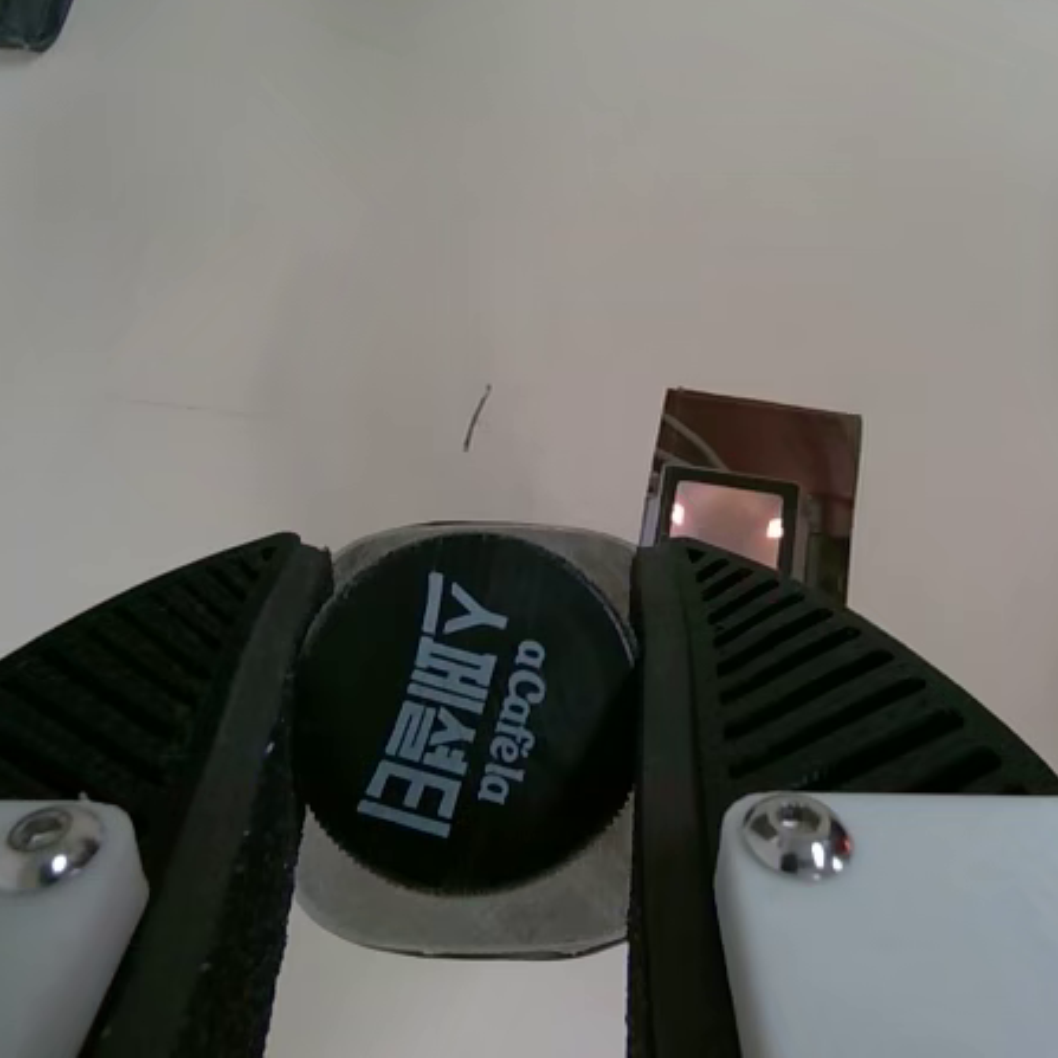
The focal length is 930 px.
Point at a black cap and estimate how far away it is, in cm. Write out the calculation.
Pixel: (465, 689)
Endpoints: (465, 531), (465, 891)
Span in the image = 891 - 531 = 360 px
Real span ≈ 3.7 cm
Distance = focal length · real span / span in the image = 930 · 3.7 / 360 = 9.6 cm
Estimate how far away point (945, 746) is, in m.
0.084
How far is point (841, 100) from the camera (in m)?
0.306
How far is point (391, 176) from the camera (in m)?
0.309
